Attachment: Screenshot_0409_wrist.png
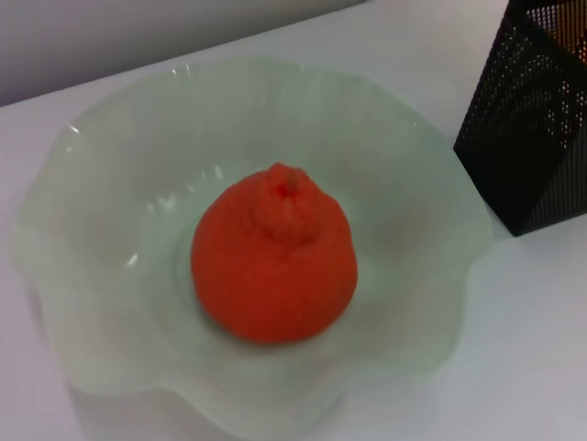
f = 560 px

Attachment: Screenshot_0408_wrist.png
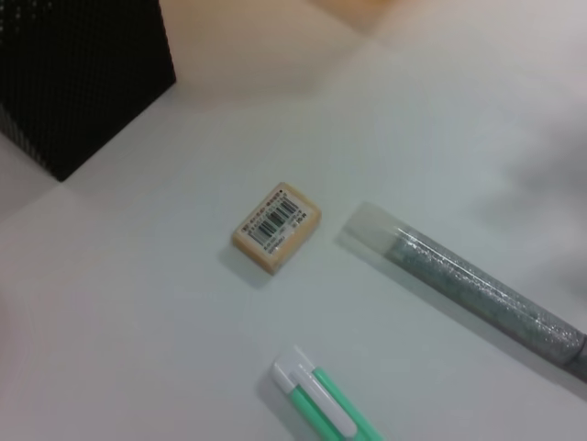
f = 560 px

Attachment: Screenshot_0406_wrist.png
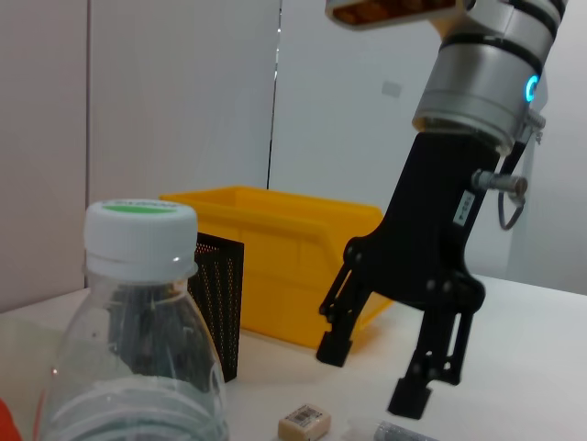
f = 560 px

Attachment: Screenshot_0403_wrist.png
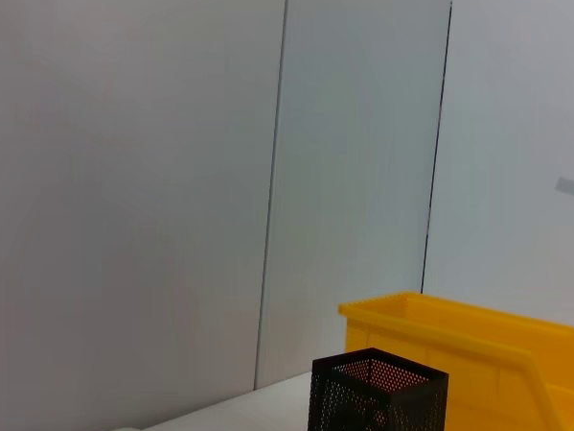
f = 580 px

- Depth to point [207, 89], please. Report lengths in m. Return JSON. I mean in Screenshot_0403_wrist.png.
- {"value_m": 0.560}
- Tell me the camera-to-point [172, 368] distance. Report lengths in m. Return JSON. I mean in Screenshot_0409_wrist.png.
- {"value_m": 0.264}
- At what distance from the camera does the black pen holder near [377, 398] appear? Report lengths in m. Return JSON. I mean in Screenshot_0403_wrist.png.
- {"value_m": 0.387}
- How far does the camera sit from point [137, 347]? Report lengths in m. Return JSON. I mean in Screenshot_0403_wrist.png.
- {"value_m": 0.533}
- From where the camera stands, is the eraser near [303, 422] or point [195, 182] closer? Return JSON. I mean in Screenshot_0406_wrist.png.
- {"value": "eraser near [303, 422]"}
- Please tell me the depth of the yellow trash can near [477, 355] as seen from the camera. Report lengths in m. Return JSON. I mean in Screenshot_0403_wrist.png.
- {"value_m": 0.492}
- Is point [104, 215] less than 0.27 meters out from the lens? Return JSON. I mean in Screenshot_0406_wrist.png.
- {"value": true}
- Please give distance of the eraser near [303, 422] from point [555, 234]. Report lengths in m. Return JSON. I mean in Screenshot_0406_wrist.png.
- {"value_m": 2.371}
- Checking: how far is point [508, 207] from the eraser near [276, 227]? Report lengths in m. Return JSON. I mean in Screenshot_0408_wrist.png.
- {"value_m": 0.105}
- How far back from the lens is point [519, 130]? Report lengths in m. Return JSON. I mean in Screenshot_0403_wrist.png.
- {"value_m": 0.883}
